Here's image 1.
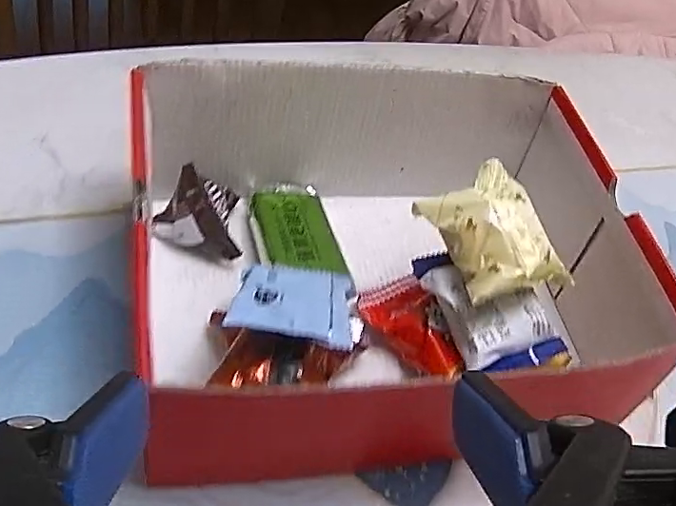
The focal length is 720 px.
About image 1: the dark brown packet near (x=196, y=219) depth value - 43.2 centimetres.
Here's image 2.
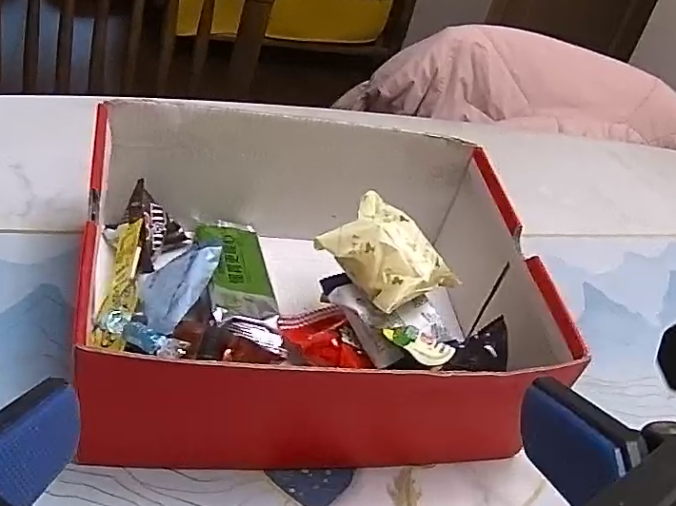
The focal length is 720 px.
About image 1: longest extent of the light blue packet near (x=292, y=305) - 5.8 centimetres.
